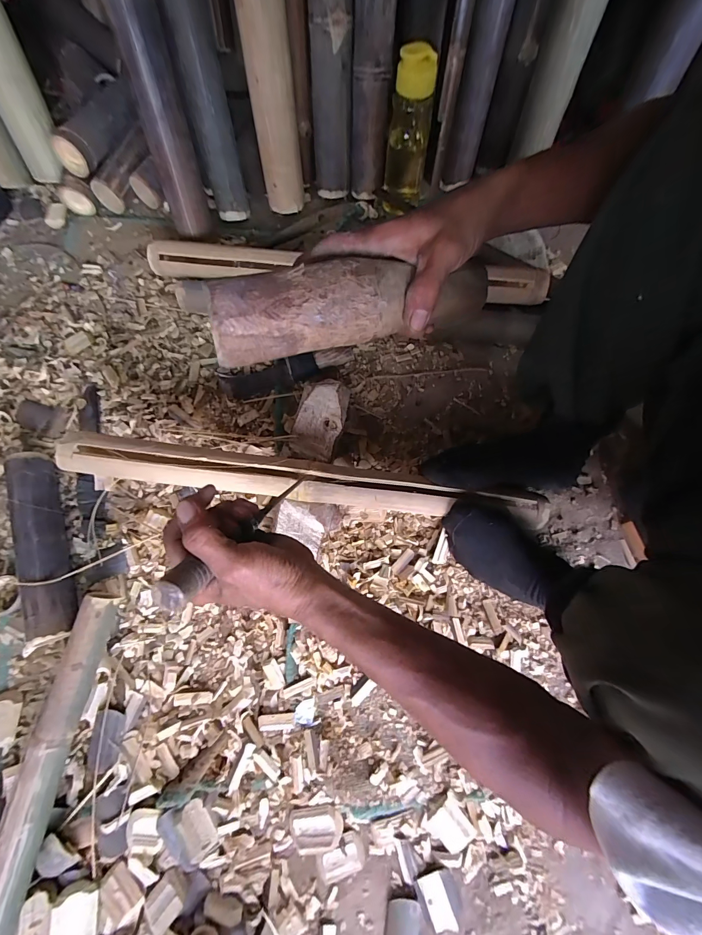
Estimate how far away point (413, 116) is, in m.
0.57
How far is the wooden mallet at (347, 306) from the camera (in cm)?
29.9
